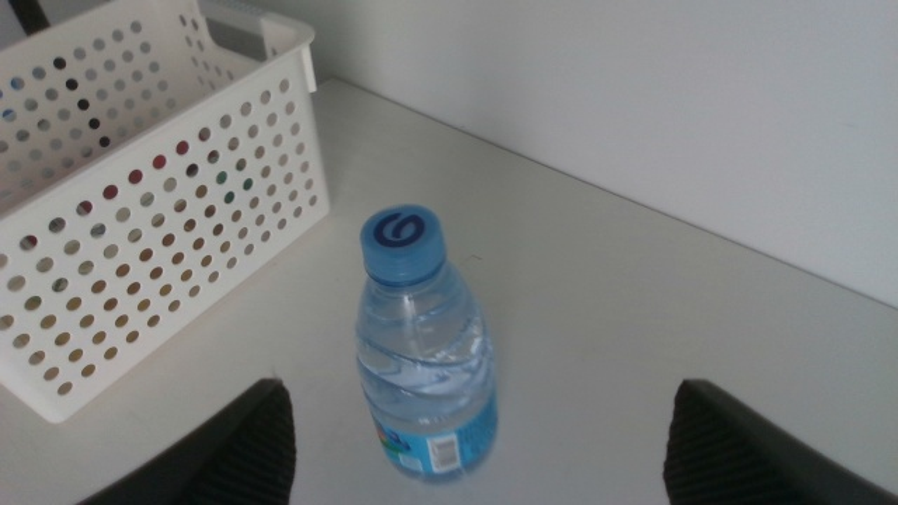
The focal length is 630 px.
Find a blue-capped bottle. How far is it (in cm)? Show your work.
Location: (423, 337)
Edge pixels: (357, 348), (487, 335)
Span in the image = sqrt((487 - 357)**2 + (348 - 335)**2) = 131 px
True span ~ 5.7 cm
Distance = focal length * true span / span in the image = 630 * 5.7 / 131 = 27.4 cm
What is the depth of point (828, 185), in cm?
37.5
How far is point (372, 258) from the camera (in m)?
0.235
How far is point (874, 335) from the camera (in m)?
0.384
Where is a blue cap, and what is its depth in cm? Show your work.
Location: (403, 246)
Edge pixels: (364, 252), (442, 238)
Span in the image = sqrt((442 - 364)**2 + (252 - 238)**2) = 79 px
True span ~ 3.0 cm
Distance = focal length * true span / span in the image = 630 * 3.0 / 79 = 23.9 cm
